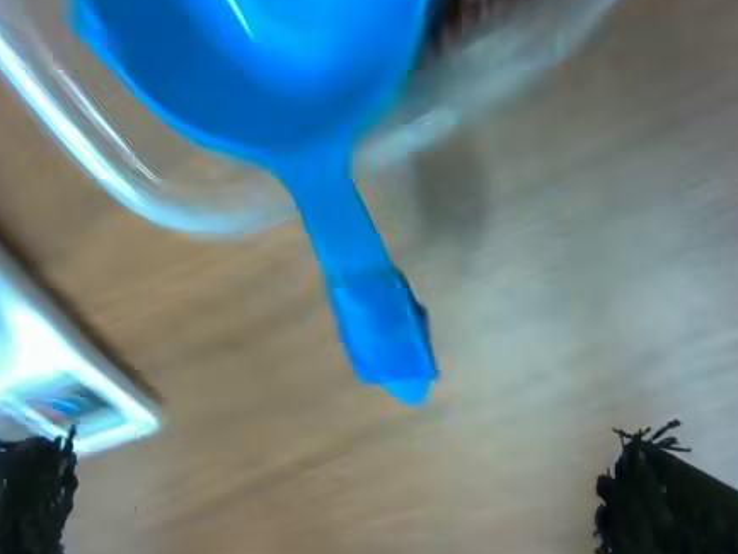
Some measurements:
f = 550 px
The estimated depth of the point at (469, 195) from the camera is 8.5 inches.
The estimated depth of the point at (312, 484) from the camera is 13.2 inches.
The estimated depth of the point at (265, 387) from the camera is 11.7 inches.
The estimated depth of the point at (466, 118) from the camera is 7.9 inches.
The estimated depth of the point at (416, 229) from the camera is 9.0 inches.
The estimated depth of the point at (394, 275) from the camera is 5.7 inches.
